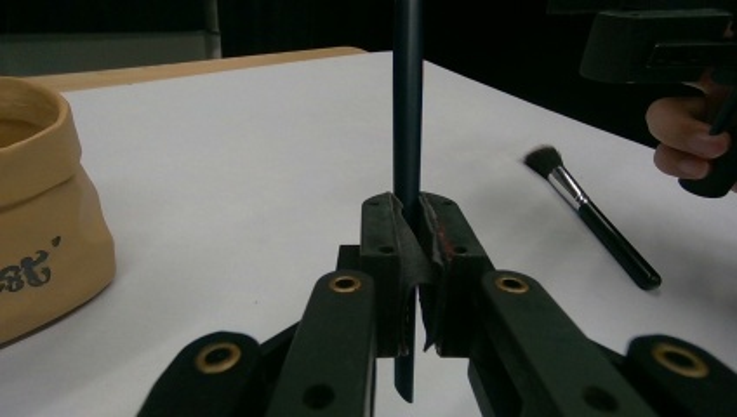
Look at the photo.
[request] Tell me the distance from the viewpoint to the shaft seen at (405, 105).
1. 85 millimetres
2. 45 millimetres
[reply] 1
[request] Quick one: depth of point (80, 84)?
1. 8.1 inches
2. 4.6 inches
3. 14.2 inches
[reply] 3
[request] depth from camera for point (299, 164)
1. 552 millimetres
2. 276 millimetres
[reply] 2
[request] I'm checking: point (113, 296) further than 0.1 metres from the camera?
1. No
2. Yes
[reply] 2
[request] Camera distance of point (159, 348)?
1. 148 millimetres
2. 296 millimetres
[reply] 1
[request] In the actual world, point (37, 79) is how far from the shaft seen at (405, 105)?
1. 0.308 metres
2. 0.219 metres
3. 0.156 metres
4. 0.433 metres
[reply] 4
